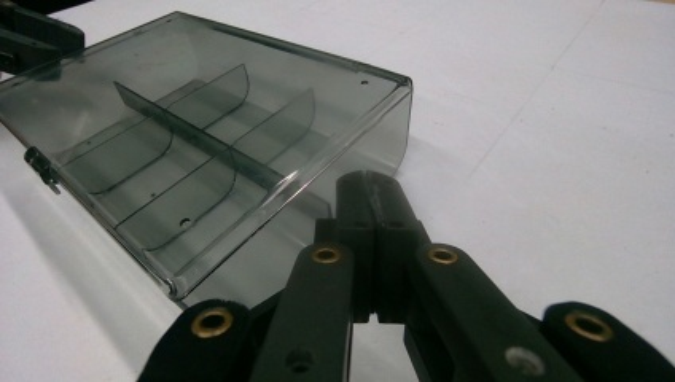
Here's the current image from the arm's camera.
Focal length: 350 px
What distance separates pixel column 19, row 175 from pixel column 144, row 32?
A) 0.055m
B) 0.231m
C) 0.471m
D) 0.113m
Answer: D
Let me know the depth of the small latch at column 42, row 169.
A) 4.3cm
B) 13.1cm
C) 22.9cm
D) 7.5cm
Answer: B
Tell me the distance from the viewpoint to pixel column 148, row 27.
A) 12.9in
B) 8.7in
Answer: B
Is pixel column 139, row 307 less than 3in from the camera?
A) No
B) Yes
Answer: A
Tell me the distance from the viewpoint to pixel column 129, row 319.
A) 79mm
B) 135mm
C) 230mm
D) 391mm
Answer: B
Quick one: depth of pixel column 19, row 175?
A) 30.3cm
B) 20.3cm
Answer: B
